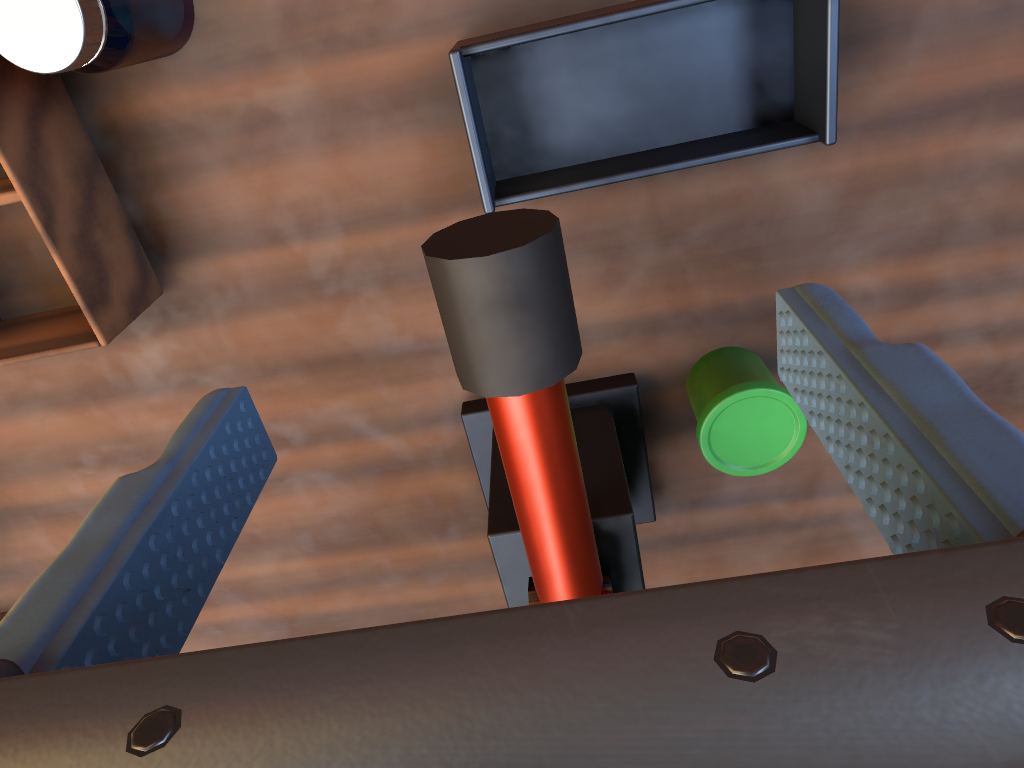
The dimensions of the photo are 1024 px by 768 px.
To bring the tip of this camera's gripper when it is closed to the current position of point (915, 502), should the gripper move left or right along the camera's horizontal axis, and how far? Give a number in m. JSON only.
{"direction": "right", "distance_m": 0.053}

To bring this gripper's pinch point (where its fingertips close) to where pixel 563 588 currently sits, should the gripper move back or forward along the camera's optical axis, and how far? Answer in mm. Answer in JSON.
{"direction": "forward", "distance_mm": 202}

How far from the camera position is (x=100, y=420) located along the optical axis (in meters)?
0.51

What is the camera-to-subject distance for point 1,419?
0.51 meters

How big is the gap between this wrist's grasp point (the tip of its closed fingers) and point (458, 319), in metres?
0.13

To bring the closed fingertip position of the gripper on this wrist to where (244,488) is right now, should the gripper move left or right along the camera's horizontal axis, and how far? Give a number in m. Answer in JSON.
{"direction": "left", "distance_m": 0.054}

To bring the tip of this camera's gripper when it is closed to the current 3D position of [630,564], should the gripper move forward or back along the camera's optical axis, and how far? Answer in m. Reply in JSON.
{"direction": "forward", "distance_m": 0.244}

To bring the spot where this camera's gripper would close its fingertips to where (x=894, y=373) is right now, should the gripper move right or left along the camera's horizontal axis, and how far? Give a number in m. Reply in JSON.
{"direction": "right", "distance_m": 0.058}

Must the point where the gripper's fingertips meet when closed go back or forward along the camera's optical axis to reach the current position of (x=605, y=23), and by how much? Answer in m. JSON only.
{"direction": "forward", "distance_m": 0.186}

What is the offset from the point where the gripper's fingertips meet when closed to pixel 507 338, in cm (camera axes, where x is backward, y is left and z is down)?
(-12.3, 0.1, -1.7)

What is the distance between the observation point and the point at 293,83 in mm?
394

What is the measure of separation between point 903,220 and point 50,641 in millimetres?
467

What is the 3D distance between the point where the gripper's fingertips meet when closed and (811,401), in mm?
60

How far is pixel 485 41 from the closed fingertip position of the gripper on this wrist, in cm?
25.1

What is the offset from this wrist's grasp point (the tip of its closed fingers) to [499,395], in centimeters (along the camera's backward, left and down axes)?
(-13.8, 0.5, 0.6)

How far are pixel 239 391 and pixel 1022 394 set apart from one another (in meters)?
0.53

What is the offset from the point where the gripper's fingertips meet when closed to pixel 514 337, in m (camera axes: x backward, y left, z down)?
(-0.124, -0.002, -0.017)

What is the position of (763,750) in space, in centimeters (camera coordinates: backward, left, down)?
(-5.0, -1.8, 2.5)

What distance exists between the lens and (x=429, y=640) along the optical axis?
0.212 ft
